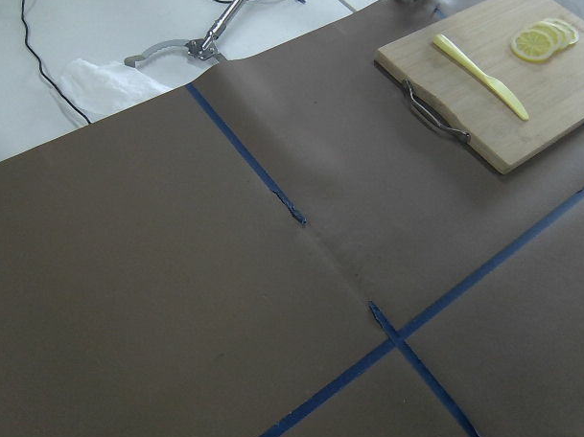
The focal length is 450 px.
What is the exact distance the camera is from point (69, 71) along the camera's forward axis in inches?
27.68

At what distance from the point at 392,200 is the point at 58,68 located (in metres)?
0.566

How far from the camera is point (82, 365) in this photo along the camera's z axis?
38.7 cm

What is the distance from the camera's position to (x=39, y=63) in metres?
0.708

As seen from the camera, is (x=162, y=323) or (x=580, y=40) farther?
(x=580, y=40)

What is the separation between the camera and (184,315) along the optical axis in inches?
16.38

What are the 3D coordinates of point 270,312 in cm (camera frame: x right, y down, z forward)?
(-2.0, 9.0, 42.4)

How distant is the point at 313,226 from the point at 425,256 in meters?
0.121

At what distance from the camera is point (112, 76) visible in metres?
0.704

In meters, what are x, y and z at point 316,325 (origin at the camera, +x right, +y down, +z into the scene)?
(0.024, 0.101, 0.420)

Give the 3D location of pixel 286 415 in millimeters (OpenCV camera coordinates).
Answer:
(-5, 168, 379)

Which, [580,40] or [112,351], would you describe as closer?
[112,351]

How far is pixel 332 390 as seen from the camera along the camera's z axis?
1.281 feet

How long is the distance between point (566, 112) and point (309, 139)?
332 millimetres

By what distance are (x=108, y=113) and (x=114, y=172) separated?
21.5 cm

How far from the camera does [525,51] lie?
620 mm

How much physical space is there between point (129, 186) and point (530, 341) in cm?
43.8

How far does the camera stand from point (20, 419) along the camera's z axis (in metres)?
0.362

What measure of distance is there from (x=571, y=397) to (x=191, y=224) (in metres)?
0.397

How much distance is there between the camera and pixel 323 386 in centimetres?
39.3

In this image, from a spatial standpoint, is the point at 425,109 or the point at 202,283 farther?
the point at 425,109

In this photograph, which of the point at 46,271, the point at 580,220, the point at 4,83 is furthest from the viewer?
the point at 4,83

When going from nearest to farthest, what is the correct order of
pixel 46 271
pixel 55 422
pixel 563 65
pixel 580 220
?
pixel 55 422 → pixel 46 271 → pixel 580 220 → pixel 563 65
